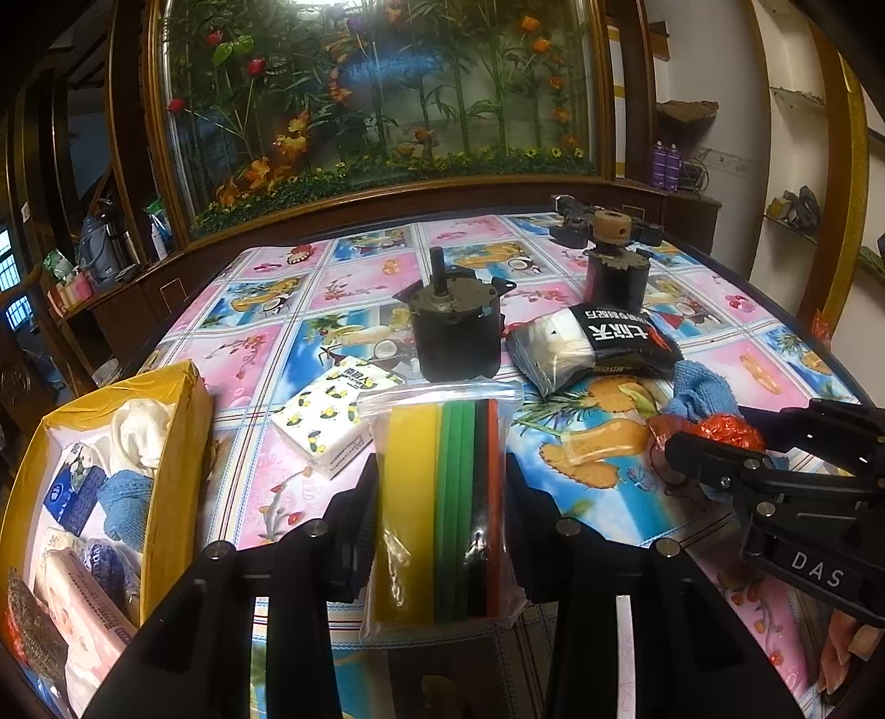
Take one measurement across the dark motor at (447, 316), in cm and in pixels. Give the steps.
Physical span ≈ 5.9 cm
Edge pixels: (408, 309), (500, 327)
Span in pixels = √((500 − 408)² + (327 − 309)²) = 94 px
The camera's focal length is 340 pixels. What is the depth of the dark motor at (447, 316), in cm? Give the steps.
Distance = focal length × physical span ÷ span in pixels = 340 × 5.9 ÷ 94 = 21.3 cm
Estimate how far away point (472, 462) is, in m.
0.109
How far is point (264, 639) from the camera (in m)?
0.104
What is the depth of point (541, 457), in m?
0.178
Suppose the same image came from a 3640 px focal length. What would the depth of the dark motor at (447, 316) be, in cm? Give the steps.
Distance = focal length × physical span ÷ span in pixels = 3640 × 5.9 ÷ 94 = 228.5 cm
